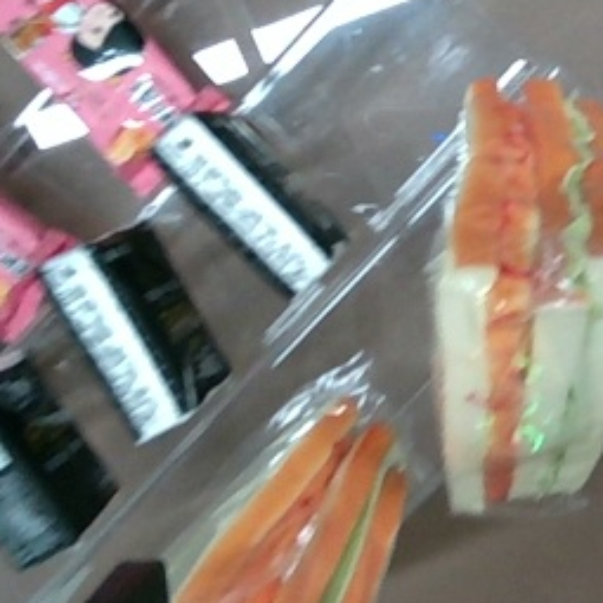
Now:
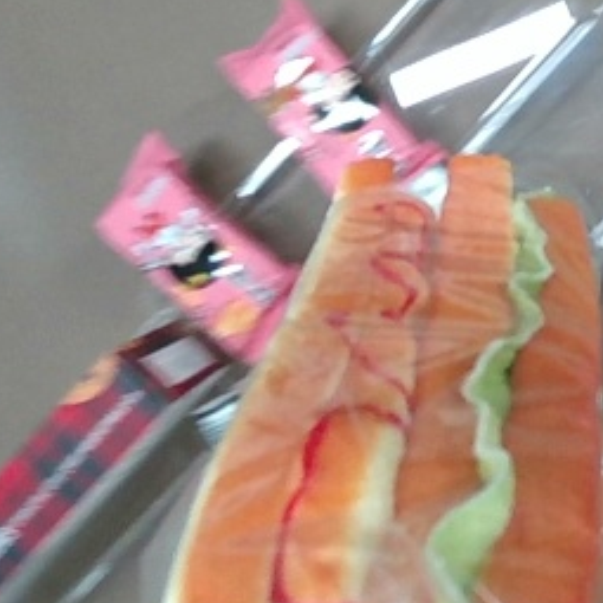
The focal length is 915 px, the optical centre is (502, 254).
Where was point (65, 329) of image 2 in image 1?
out of view
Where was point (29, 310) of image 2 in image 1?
out of view
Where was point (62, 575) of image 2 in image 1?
out of view
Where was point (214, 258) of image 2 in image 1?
out of view
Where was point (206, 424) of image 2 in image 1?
out of view
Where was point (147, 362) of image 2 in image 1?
out of view
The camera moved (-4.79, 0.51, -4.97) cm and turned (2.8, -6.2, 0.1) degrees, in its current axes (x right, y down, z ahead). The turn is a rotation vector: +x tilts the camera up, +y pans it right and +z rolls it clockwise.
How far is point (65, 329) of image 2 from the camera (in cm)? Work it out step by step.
Match in image 1: out of view, so can't triangulate
Depth: about 55.0 cm
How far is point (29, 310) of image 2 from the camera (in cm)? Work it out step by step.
Match in image 1: out of view, so can't triangulate
Depth: about 55.1 cm
